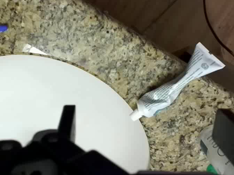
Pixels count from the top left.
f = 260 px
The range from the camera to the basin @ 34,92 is 17.4 inches.
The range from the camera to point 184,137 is 17.7 inches.
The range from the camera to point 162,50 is 16.0 inches.
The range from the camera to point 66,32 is 15.7 inches.
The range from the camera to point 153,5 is 44.7 inches.
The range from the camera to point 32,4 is 15.2 inches.
